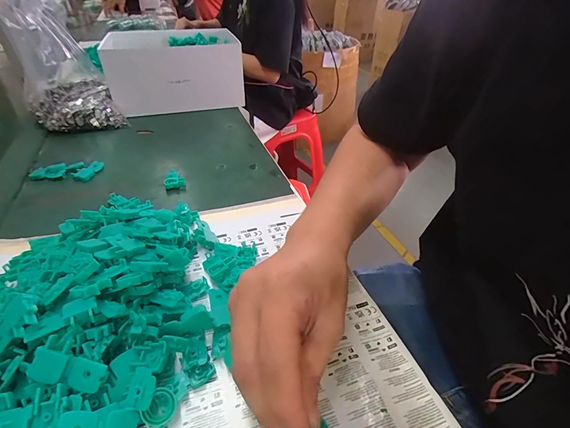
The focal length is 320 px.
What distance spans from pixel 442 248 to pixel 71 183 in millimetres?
486

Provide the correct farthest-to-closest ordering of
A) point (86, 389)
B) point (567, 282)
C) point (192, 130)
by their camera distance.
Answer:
point (192, 130) > point (567, 282) > point (86, 389)

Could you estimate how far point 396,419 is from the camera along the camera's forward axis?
0.215 meters

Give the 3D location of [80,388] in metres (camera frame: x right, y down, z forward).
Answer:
(-0.126, 0.108, 0.198)

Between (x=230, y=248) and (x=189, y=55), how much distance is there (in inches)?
16.59

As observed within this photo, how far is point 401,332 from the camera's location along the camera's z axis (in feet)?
1.171

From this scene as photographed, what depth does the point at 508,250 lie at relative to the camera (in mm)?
354

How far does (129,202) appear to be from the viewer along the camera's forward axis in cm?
39.2

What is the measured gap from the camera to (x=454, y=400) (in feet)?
1.003

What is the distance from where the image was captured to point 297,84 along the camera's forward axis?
1.123 m

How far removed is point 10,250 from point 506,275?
1.735 ft

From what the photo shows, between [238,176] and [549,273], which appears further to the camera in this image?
[238,176]

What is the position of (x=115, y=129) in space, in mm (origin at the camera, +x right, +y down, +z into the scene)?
(-308, -154, 582)

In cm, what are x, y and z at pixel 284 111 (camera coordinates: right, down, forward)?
(-0.1, -37.2, 116.1)

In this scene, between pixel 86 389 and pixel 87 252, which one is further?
pixel 87 252

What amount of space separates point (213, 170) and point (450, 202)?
32.1cm

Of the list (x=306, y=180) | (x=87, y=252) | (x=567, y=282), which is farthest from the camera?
(x=306, y=180)

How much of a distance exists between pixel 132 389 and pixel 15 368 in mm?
74

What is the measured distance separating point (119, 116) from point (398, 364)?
0.590m

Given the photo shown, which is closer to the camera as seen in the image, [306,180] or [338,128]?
[306,180]

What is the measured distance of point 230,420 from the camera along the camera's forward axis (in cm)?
21.4

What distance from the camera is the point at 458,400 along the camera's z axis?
0.305 m

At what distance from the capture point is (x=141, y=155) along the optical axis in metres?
0.513
